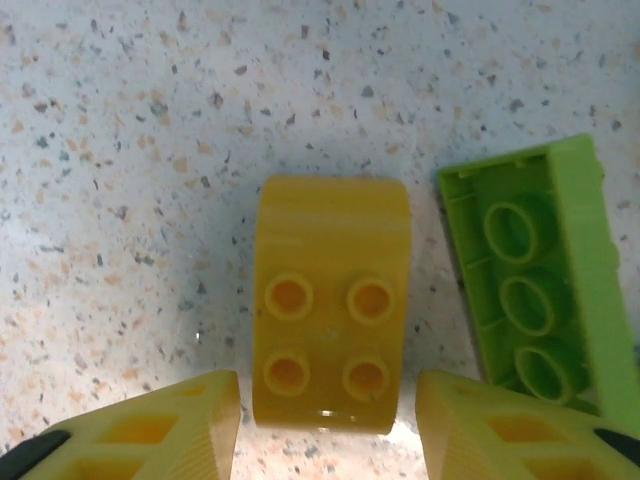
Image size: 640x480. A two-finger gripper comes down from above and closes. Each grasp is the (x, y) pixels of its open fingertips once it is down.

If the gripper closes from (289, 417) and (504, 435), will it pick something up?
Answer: No

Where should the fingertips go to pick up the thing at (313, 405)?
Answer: [[217, 295], [445, 304]]

